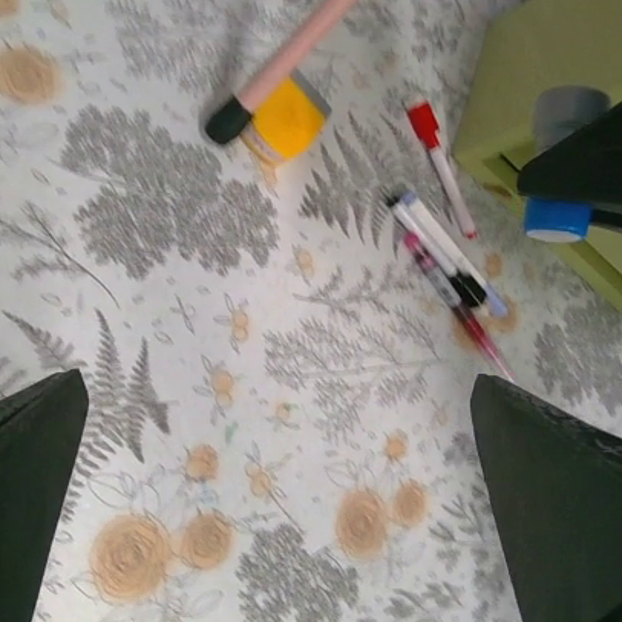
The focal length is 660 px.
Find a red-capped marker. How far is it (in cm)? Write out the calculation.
Location: (423, 121)
Edge pixels: (415, 101), (470, 237)
Size in the image = √((470 - 415)² + (237 - 101)²) = 147 px
Actual size ≈ 10.7 cm
Distance from the camera = focal length · actual size / size in the image = 660 · 10.7 / 147 = 48.0 cm
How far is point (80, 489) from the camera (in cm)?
30.6
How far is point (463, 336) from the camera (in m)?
0.477
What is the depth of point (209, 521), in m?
0.341
